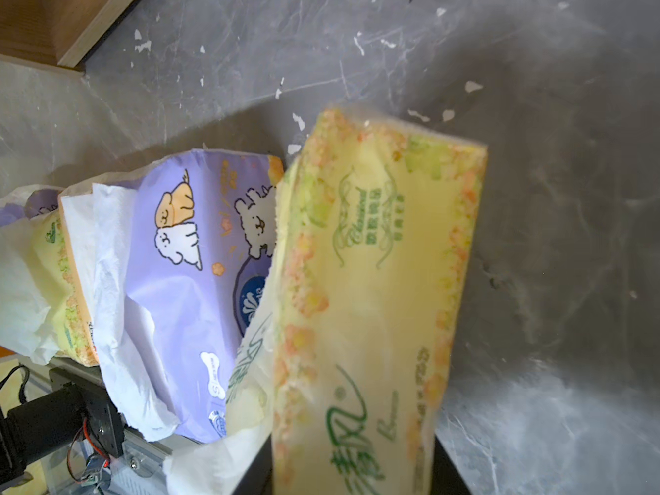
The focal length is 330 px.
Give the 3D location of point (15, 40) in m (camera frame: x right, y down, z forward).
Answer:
(-0.246, -0.151, 0.276)

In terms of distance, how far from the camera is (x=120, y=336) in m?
0.166

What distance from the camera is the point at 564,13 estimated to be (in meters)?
0.110

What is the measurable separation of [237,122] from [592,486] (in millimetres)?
241

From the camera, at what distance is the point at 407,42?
0.466ft

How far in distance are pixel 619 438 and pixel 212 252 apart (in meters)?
0.171

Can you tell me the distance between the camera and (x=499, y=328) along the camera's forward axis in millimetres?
137

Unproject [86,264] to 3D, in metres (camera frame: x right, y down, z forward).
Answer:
(-0.145, 0.009, 0.207)

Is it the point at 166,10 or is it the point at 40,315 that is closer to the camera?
the point at 166,10

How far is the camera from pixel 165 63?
24.3 cm

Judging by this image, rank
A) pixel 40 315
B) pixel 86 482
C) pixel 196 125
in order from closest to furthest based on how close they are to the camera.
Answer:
pixel 196 125 → pixel 40 315 → pixel 86 482

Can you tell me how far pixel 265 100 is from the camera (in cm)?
19.4

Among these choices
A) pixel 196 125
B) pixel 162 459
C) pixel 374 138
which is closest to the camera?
pixel 374 138

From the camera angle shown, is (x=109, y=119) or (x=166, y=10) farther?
(x=109, y=119)

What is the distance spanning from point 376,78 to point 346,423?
13.8 cm

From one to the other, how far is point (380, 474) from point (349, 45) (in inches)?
6.31

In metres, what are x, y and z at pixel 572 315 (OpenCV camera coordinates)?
(0.091, 0.024, 0.121)

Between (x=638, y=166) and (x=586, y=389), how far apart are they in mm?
77

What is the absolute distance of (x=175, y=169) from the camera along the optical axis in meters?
0.147

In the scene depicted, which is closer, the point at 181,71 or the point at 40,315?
the point at 181,71

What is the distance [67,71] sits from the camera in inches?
12.01

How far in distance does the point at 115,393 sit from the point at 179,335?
2.37 inches

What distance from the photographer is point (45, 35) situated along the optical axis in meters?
0.291
